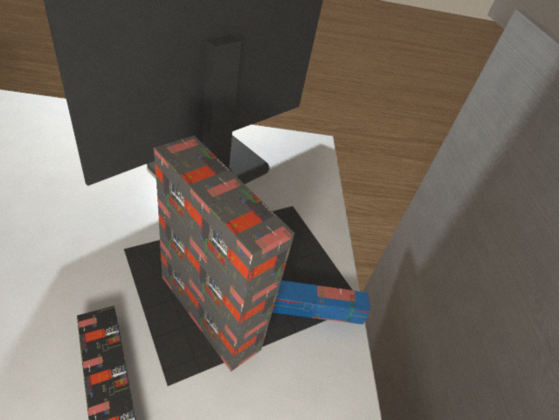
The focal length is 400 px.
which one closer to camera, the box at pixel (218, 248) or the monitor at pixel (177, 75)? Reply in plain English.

The box, I think.

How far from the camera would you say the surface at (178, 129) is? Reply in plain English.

72.6 cm, roughly.

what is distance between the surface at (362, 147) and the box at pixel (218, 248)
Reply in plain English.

I get 205.5 cm.

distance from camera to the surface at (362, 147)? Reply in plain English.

236.9 cm.

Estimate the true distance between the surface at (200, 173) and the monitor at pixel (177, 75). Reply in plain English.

Straight line: 28.4 cm.

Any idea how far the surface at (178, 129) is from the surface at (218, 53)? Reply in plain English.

I get 15.5 cm.

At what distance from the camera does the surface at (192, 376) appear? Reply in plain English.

It's 54.6 cm away.

